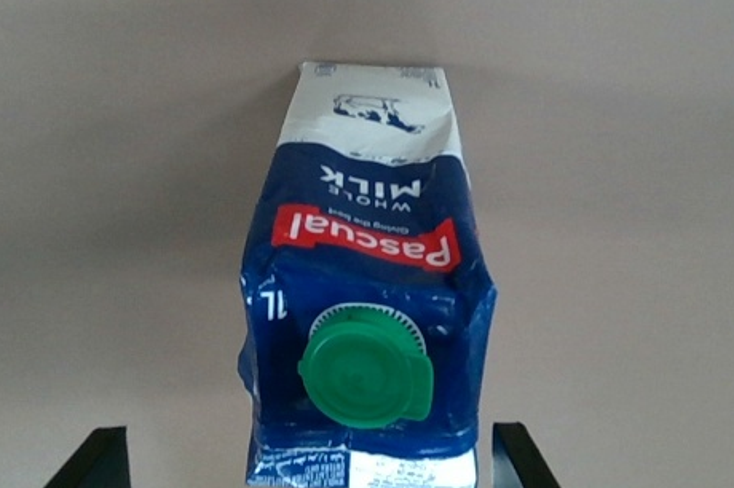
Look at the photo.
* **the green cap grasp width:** 0.034 m.
